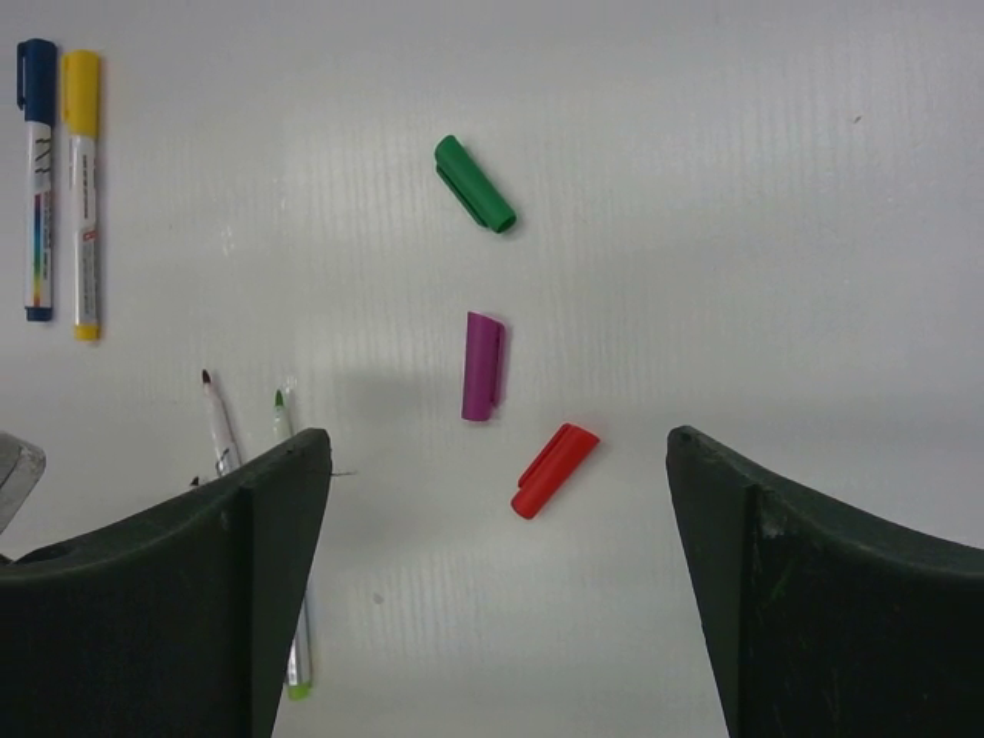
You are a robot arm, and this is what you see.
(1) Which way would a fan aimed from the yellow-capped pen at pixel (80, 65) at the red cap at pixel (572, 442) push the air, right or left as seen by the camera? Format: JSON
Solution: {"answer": "right"}
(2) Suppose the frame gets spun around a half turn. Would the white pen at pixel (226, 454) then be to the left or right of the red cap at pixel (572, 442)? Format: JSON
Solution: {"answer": "right"}
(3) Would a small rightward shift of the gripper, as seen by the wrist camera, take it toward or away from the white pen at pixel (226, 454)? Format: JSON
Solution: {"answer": "away from"}
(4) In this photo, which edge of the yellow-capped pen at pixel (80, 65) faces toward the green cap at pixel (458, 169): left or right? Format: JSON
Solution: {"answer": "right"}
